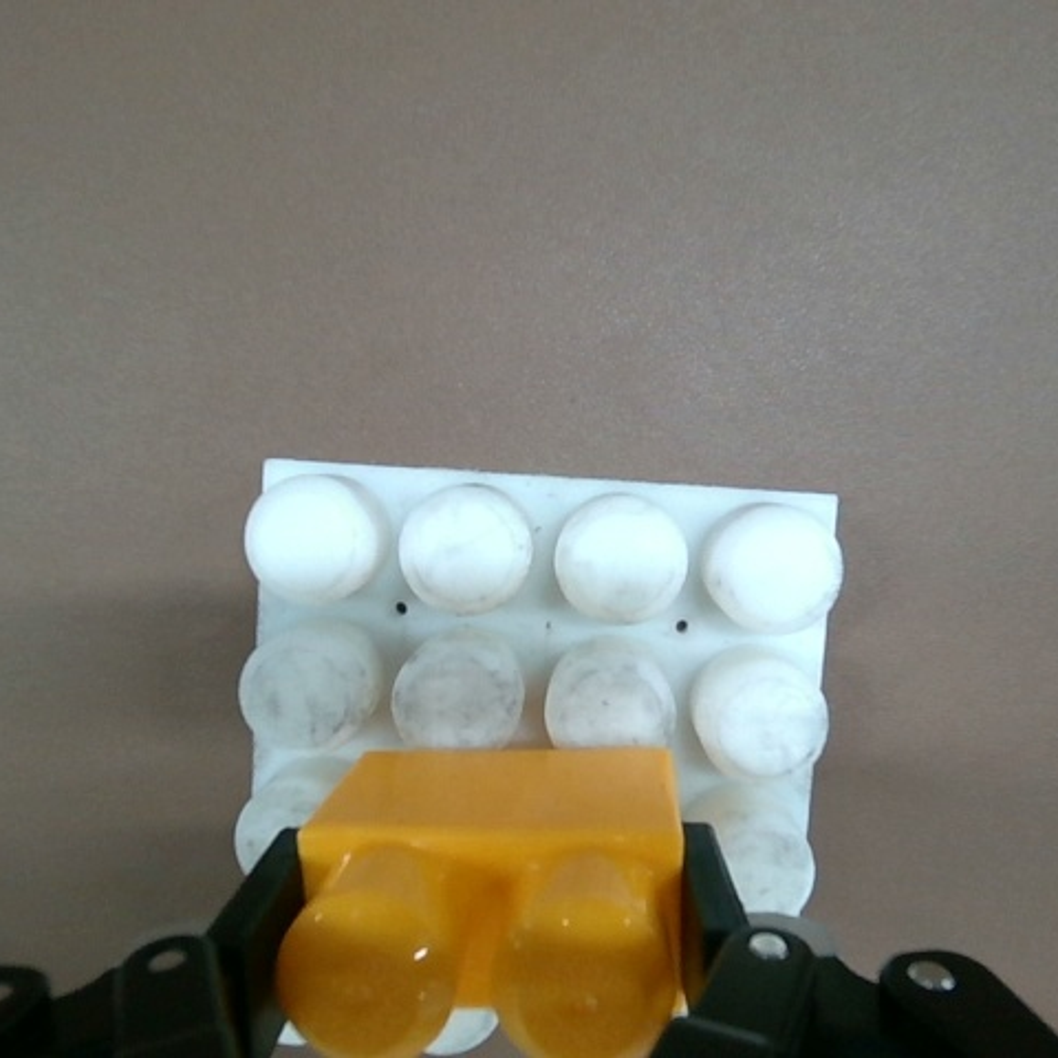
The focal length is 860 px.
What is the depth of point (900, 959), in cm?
10.8
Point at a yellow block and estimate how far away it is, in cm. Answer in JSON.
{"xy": [508, 880], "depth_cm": 13.1}
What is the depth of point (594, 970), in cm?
11.7
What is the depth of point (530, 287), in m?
0.189
